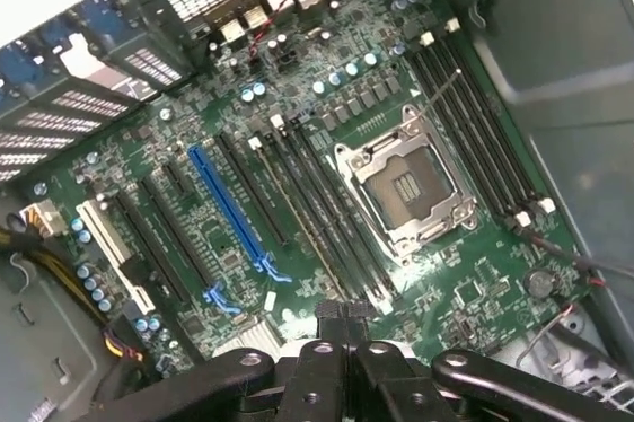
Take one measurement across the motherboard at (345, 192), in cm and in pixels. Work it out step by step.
Physical size ≈ 30.5 cm
Edge pixels: (133, 325), (498, 97)
Size in pixels = √((498 − 133)² + (325 − 97)²) = 430 px
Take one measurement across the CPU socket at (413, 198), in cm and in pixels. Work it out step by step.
Physical size ≈ 8.3 cm
Edge pixels: (379, 137), (435, 237)
Size in pixels = √((435 − 379)² + (237 − 137)²) = 115 px
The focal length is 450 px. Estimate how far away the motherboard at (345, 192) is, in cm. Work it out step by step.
Depth = focal length × physical size ÷ size in pixels = 450 × 30.5 ÷ 430 = 31.9 cm
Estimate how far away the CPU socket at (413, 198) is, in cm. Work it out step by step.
Depth = focal length × physical size ÷ size in pixels = 450 × 8.3 ÷ 115 = 32.5 cm
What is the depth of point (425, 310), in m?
0.327
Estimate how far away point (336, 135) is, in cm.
31.5
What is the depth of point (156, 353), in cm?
31.6
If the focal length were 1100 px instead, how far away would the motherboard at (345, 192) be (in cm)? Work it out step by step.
Depth = focal length × physical size ÷ size in pixels = 1100 × 30.5 ÷ 430 = 78.0 cm
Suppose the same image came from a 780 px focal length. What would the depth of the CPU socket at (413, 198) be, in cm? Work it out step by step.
Depth = focal length × physical size ÷ size in pixels = 780 × 8.3 ÷ 115 = 56.3 cm
